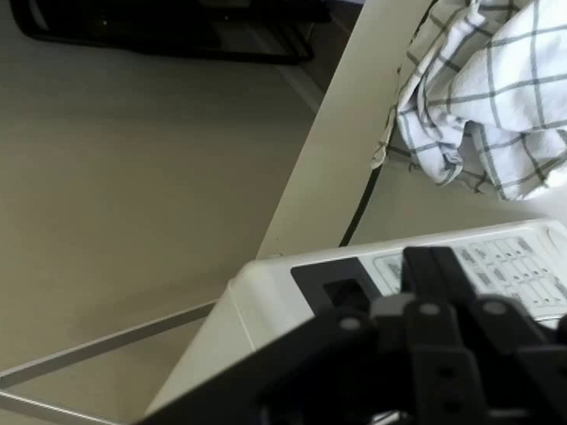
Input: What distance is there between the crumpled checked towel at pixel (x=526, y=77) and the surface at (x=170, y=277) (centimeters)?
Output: Around 83.8 cm, point to point.
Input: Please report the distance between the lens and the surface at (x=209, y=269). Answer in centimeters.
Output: It's roughly 118.4 cm from the lens.
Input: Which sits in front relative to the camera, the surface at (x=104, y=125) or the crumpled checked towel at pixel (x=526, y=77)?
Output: It looks like the crumpled checked towel at pixel (x=526, y=77) is nearer.
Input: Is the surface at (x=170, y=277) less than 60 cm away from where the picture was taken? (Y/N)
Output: N
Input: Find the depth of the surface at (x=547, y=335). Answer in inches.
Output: It's about 4.7 in away.
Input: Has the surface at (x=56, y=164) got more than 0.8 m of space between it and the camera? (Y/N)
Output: Y
